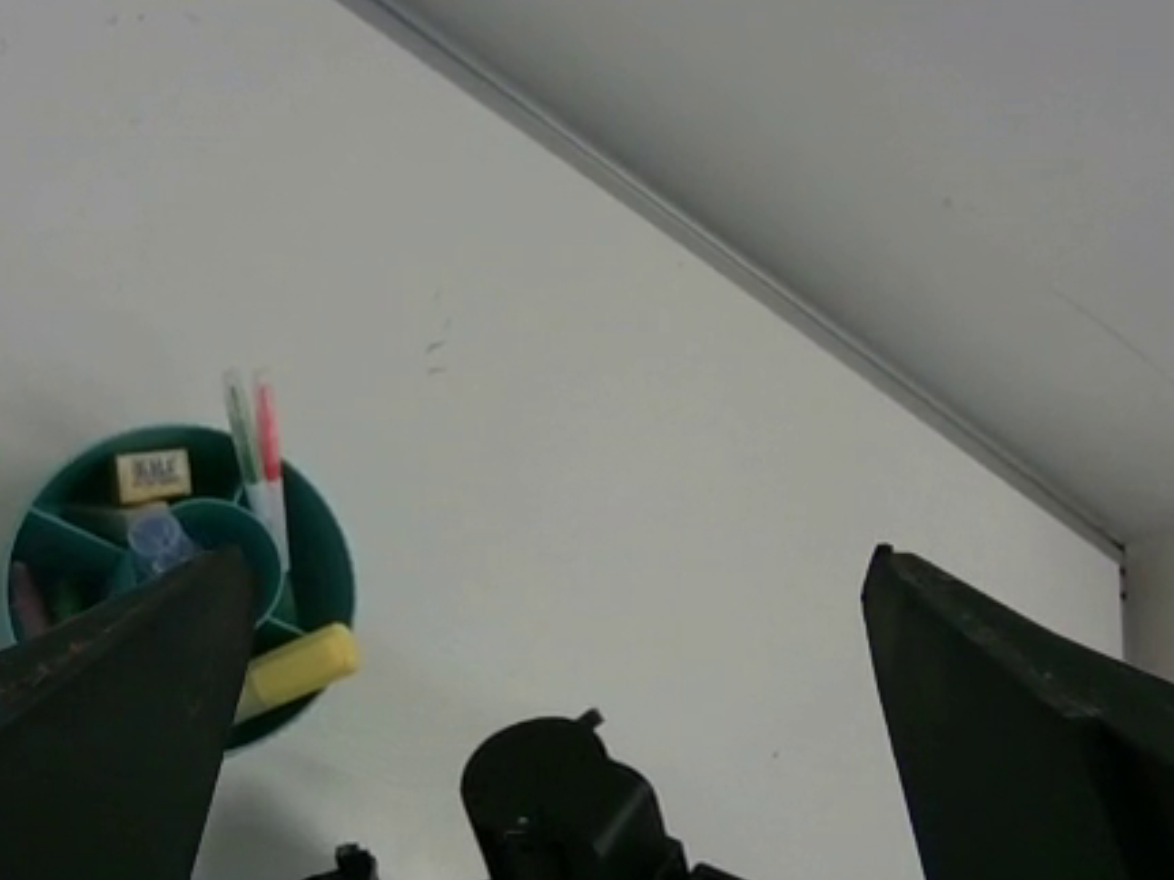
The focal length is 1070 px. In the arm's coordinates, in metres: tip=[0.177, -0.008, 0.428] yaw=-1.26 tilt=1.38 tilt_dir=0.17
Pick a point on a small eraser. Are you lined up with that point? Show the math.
Small eraser: at (153, 475)
Where the gripper would land, going straight down: (18, 848)
Gap right in the picture ≈ 0.011 m
Gap up in the picture ≈ 0.155 m
Picture right, in the arm's axes = (cos(yaw), sin(yaw)) = (cos(-1.26), sin(-1.26)) = (0.306, -0.952)
Picture up, in the arm's axes = (-sin(yaw), cos(yaw)) = (0.952, 0.306)
Move = gap right × picture right + gap up × picture up = 0.011 × (0.306, -0.952) + 0.155 × (0.952, 0.306) = (0.151, 0.037) m
New position = tip + move = (0.177, -0.008) + (0.151, 0.037) = (0.328, 0.029) m
Distance to move = √(0.151² + 0.037²) = 0.155 m
Lined up (within 0.02 m)? 0.155 ≥ 0.02, so no
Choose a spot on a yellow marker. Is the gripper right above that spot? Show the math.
Yellow marker: at (295, 671)
Where the gripper would land, going straight down: (18, 848)
Gap right in the picture ≈ 0.080 m
Gap up in the picture ≈ 0.070 m
Picture right, in the arm's axes = (cos(yaw), sin(yaw)) = (cos(-1.26), sin(-1.26)) = (0.306, -0.952)
Picture up, in the arm's axes = (-sin(yaw), cos(yaw)) = (0.952, 0.306)
Move = gap right × picture right + gap up × picture up = 0.080 × (0.306, -0.952) + 0.070 × (0.952, 0.306) = (0.091, -0.055) m
New position = tip + move = (0.177, -0.008) + (0.091, -0.055) = (0.268, -0.063) m
Distance to move = √(0.091² + (-0.055)²) = 0.106 m
Lined up (within 0.02 m)? 0.106 ≥ 0.02, so no
